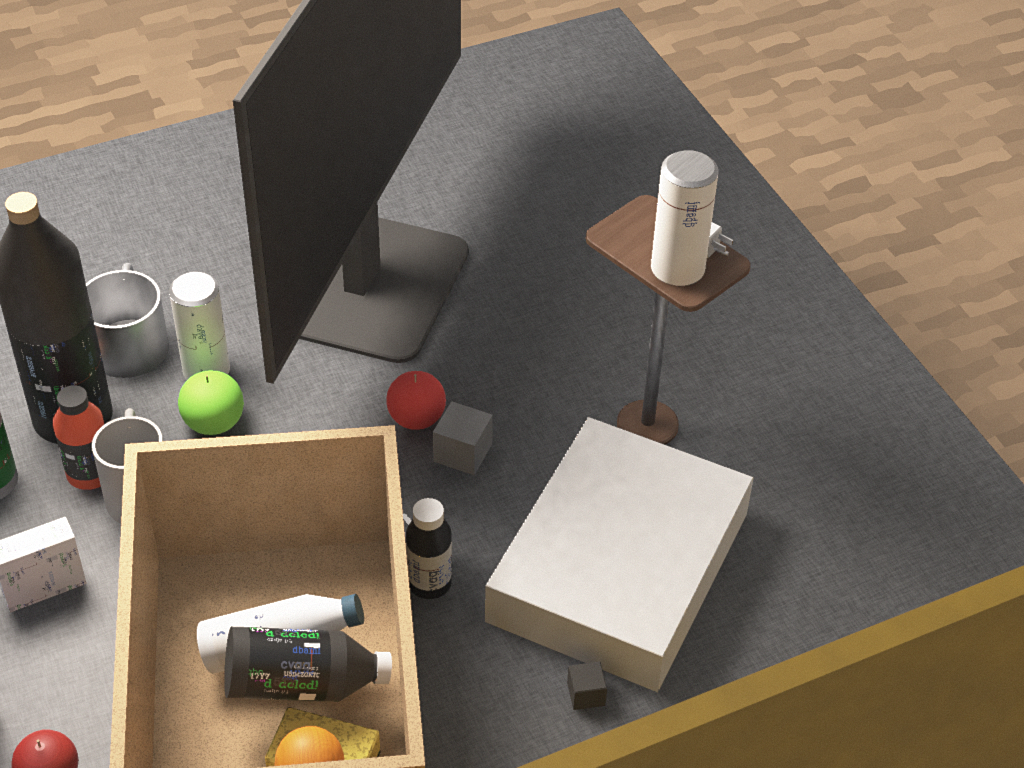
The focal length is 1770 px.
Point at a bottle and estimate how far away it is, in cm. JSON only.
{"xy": [429, 550], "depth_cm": 174.1}
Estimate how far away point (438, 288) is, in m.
2.094
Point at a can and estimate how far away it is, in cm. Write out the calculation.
Position in the image: (684, 217)
Edge pixels: (656, 215), (711, 221)
Span in the image = √((711 - 656)² + (221 - 215)²) = 55 px
Real span ≈ 5.3 cm
Depth = focal length · real span / span in the image = 1770 · 5.3 / 55 = 170.6 cm
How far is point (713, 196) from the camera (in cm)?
166.2
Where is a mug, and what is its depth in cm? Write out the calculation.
Position in the image: (124, 307)
Edge pixels: (118, 270), (141, 374)
Span in the image = √((141 - 118)² + (374 - 270)²) = 107 px
Real span ≈ 12.2 cm
Depth = focal length · real span / span in the image = 1770 · 12.2 / 107 = 201.8 cm
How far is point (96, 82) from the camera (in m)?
3.468
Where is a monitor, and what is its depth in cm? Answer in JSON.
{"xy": [334, 175], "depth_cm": 184.2}
